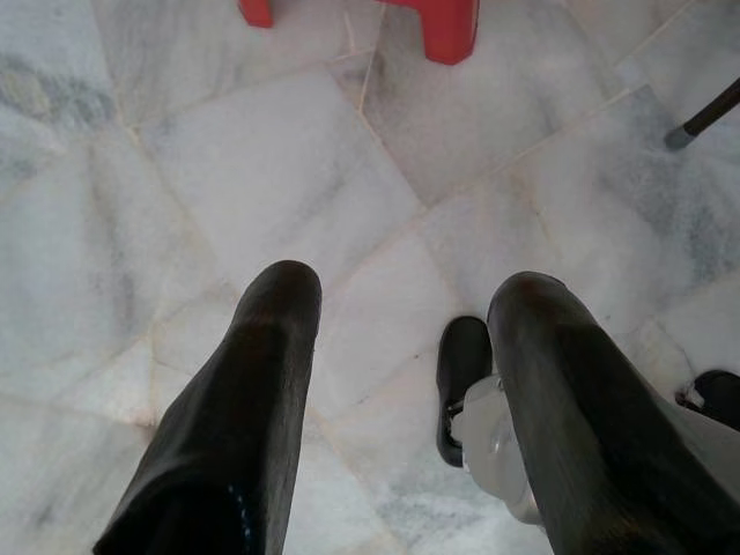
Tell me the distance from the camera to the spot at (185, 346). 67.6 centimetres.
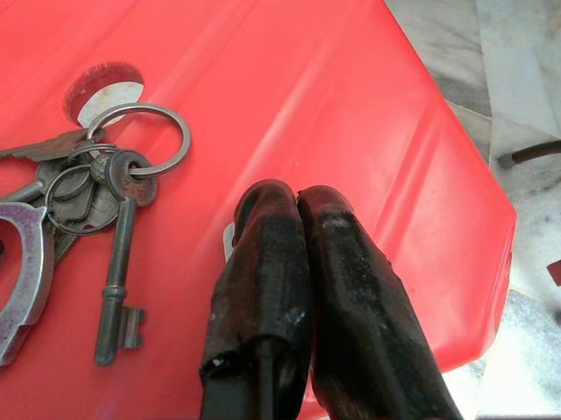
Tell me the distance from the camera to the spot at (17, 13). 14.6 centimetres.
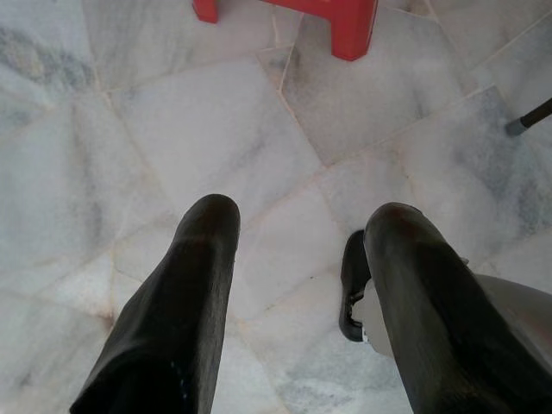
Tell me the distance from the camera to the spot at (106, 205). 68.3 centimetres.
